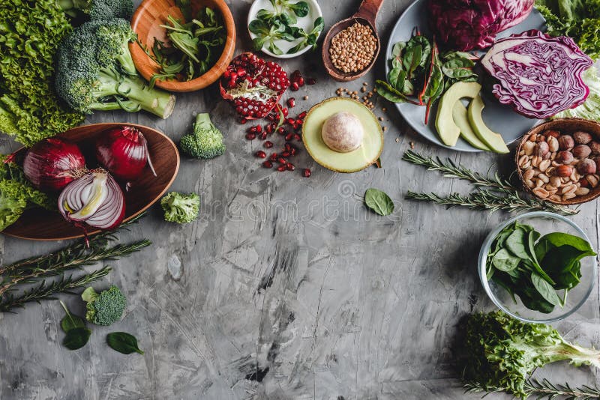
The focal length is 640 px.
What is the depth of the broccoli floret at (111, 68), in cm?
76.1
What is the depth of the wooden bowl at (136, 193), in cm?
81.7
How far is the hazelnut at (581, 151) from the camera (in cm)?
81.3
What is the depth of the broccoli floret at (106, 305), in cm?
82.8
